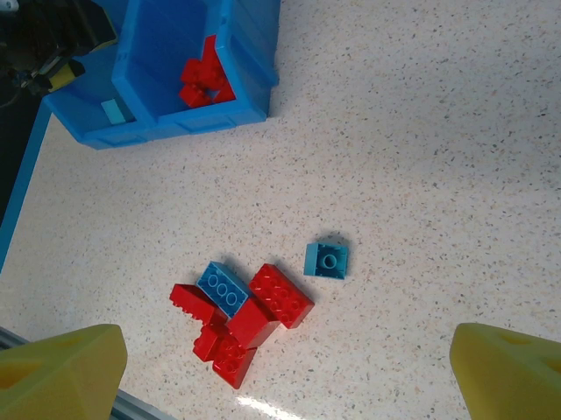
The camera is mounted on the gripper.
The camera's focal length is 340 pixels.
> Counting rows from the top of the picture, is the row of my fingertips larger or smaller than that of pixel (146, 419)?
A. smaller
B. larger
A
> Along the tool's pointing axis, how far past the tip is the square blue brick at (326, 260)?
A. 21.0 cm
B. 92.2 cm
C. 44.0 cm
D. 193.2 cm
A
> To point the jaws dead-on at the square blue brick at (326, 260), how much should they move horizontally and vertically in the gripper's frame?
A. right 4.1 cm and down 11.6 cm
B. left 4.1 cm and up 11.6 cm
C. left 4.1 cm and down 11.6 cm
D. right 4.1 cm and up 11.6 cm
A
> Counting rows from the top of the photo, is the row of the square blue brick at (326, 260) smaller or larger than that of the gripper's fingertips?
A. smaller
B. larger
A
